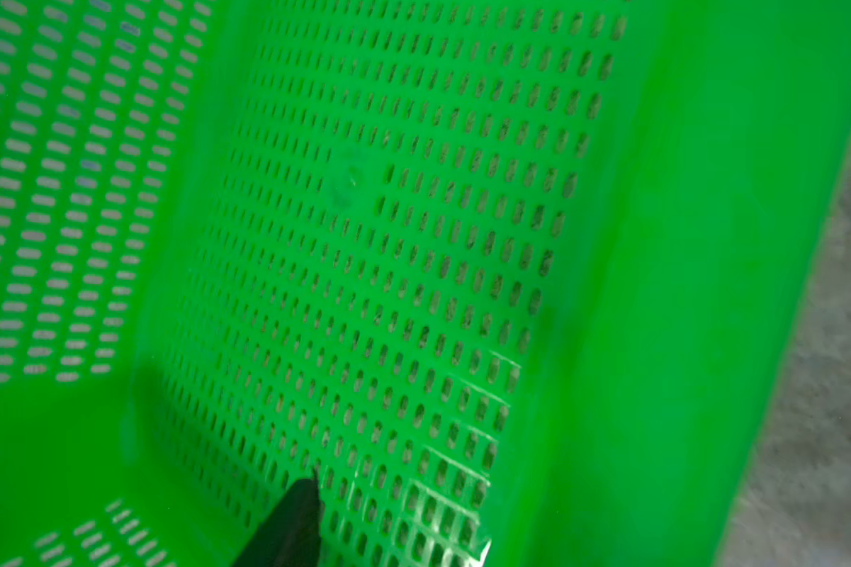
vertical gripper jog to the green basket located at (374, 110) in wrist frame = Up: 4.5 centimeters.
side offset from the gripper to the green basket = Left: 3.1 centimeters.
